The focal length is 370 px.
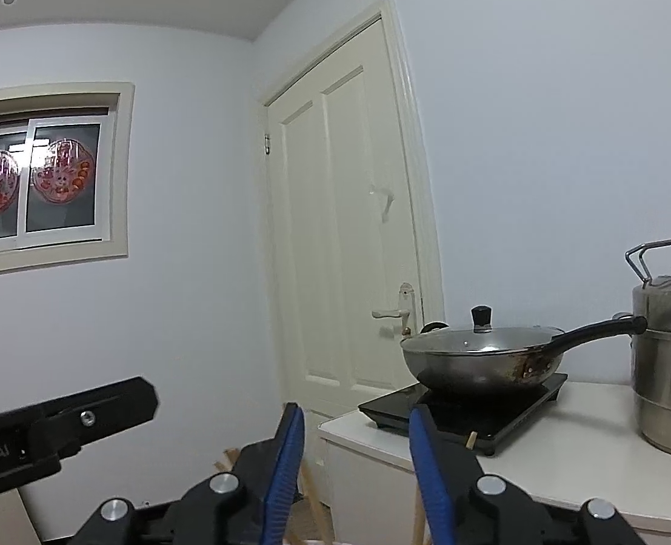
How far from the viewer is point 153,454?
53.40 inches

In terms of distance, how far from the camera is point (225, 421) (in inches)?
62.28

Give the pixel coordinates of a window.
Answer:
(30, 178)

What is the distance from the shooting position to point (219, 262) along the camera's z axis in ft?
5.476

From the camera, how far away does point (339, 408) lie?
1.414 m

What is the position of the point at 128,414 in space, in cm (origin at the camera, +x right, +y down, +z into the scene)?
(-8.1, 5.2, 12.1)

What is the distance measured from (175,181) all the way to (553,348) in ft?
5.323

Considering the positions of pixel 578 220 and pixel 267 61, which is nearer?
pixel 578 220

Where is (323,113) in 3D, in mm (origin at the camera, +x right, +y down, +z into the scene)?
(-52, -641, 1418)

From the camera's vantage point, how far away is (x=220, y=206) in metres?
1.703

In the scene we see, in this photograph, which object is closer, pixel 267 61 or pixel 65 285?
pixel 65 285

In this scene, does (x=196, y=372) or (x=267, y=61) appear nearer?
(x=196, y=372)

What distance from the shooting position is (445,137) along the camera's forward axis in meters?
0.983

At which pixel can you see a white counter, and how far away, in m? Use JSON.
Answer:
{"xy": [630, 469], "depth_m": 0.309}

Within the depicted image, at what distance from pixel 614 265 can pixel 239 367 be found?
5.031 ft

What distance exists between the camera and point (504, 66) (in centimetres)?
81.2

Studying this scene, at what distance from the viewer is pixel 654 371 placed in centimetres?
35.1

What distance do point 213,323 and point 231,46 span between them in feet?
5.028

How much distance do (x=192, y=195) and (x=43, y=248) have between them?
28.51 inches
